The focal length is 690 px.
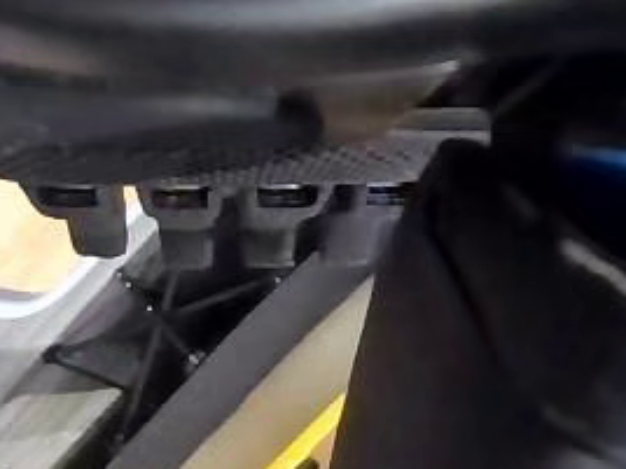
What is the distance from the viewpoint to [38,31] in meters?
0.046

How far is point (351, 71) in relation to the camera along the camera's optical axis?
0.168ft

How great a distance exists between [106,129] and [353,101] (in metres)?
0.021

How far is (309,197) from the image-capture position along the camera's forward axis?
113 millimetres

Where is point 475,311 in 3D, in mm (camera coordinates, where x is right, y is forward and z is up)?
(12, 52, -6)

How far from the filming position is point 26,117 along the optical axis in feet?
0.184

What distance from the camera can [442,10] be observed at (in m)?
0.047

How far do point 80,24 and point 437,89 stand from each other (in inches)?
1.08

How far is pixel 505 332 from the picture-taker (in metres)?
0.050

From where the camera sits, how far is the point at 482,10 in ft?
0.154

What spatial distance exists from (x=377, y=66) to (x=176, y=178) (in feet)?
0.130

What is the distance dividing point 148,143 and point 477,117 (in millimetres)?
33

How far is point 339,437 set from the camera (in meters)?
0.070

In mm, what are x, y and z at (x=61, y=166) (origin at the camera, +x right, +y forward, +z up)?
(-28, 75, 7)

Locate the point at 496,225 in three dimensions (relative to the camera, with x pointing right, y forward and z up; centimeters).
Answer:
(1.3, 5.3, 0.0)

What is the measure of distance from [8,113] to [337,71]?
2.6cm

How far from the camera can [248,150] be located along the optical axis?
68 millimetres

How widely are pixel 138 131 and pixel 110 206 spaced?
5.5cm
